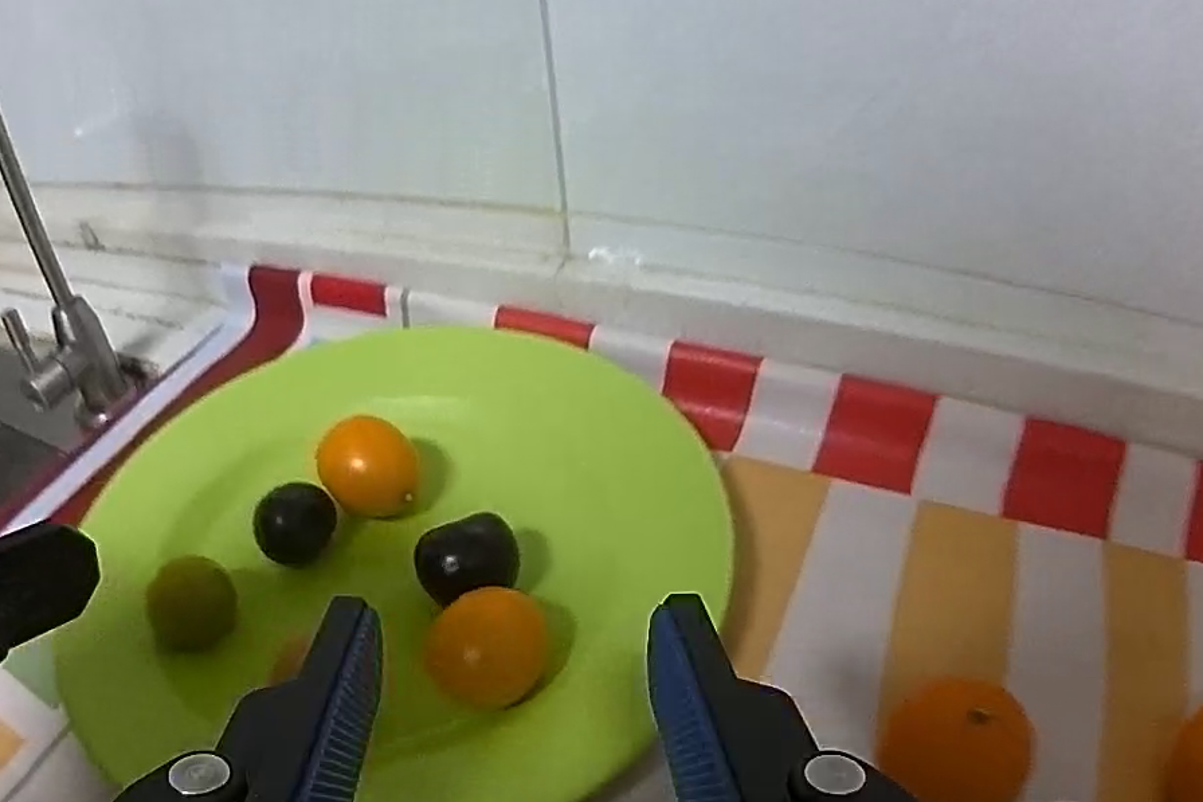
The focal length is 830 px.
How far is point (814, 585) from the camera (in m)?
0.240
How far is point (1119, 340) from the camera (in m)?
0.235
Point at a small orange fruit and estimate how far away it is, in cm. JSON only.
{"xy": [364, 462], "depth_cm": 26.5}
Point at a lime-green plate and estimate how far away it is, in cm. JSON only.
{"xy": [536, 431], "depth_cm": 29.3}
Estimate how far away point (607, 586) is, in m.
0.237
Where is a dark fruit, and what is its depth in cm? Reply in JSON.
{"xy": [469, 552], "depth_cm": 23.1}
